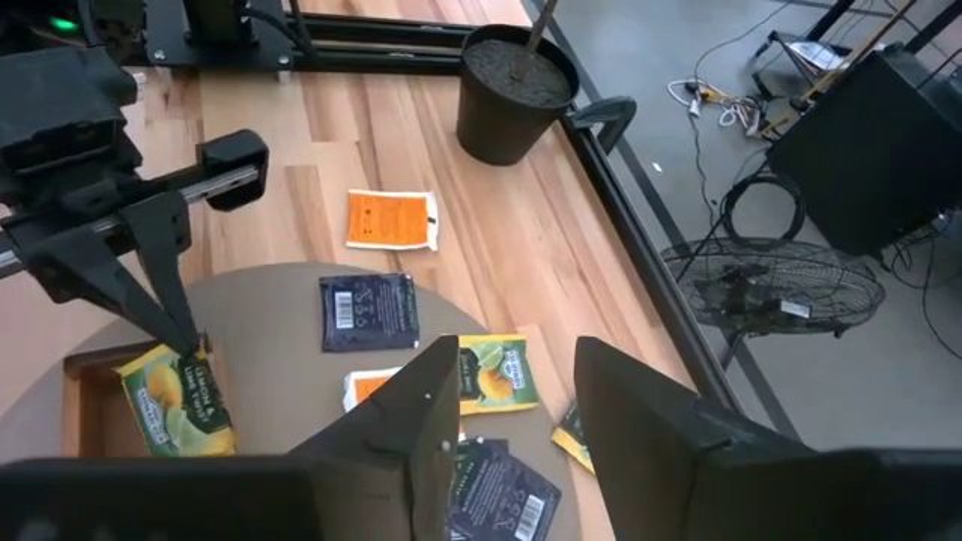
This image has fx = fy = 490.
Q: If someone slid the orange-and-white packet at (393, 217) over to the yellow packet at (172, 391), would it travel up or down in the frame?
A: down
Q: one word, left or right: which side of the yellow packet at (172, 391) is the orange-and-white packet at (393, 217) on in the picture?
A: right
Q: To reach where the orange-and-white packet at (393, 217) sits, must the yellow packet at (172, 391) move closer to the camera or farther from the camera?
A: farther
Q: Hey, quick question: would the orange-and-white packet at (393, 217) be too wide for the gripper if the fingers open to 12 centimeters?
A: no
